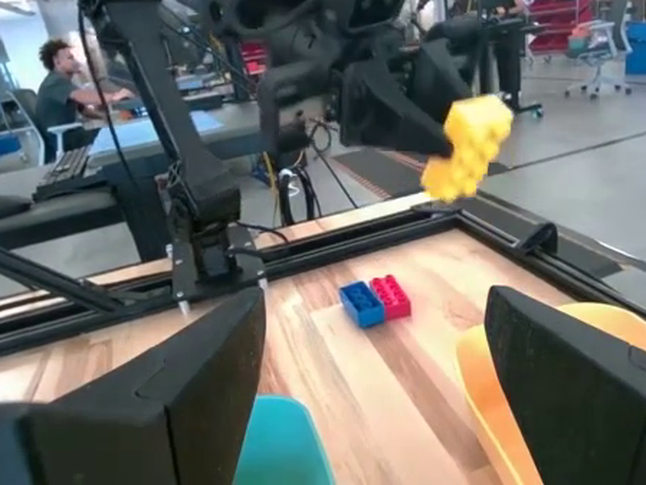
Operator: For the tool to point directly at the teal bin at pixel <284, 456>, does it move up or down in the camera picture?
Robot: down
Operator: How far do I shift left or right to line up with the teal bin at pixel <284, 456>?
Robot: left: 46 mm
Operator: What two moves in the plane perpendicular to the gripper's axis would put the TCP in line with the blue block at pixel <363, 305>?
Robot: right: 23 mm; down: 214 mm
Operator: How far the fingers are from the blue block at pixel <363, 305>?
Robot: roughly 424 mm
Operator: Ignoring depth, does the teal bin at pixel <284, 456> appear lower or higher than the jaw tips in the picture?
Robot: lower
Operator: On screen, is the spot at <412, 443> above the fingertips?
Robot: no
